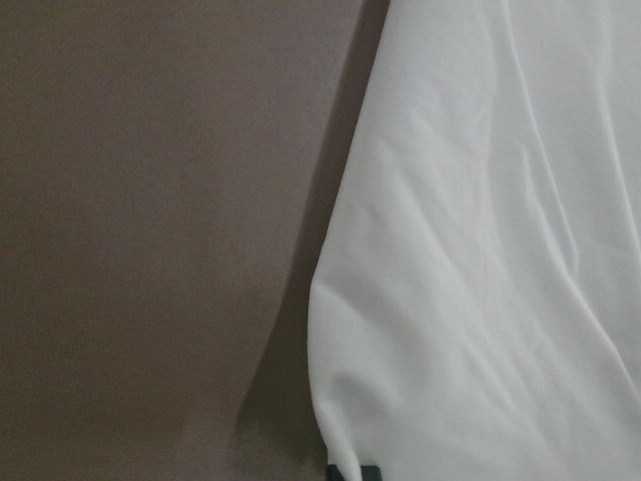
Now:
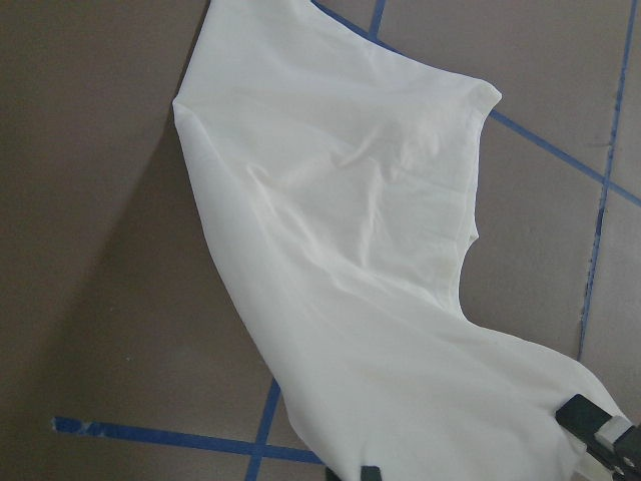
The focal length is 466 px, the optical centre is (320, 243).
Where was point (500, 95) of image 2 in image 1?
out of view
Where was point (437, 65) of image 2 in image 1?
out of view
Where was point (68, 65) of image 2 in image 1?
out of view
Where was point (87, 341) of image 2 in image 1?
out of view
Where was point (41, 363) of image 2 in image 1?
out of view
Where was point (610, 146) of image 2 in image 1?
out of view
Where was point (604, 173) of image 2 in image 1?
out of view
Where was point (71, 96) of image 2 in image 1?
out of view
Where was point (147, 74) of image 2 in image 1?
out of view
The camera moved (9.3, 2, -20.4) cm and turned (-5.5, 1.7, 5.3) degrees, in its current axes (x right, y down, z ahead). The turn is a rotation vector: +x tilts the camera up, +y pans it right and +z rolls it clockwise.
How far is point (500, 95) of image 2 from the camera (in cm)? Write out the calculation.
In image 1: out of view, so can't triangulate
Depth by eye ≈ 53.6 cm
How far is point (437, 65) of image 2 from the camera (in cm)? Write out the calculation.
In image 1: out of view, so can't triangulate
Depth by eye ≈ 49.9 cm
